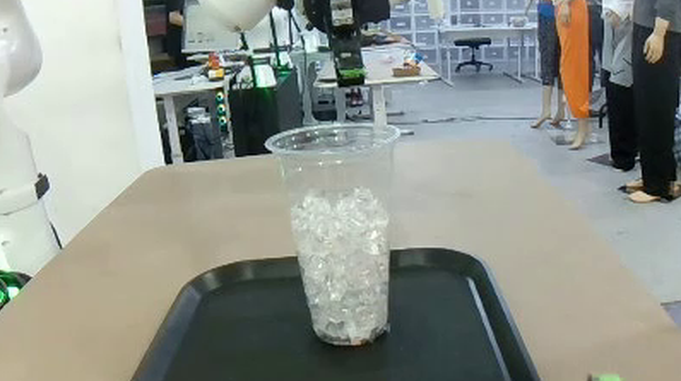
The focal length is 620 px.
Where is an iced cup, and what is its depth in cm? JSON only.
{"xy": [336, 168], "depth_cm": 39.0}
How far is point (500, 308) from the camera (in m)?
0.43
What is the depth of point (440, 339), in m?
0.41
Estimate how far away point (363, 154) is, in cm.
38.6
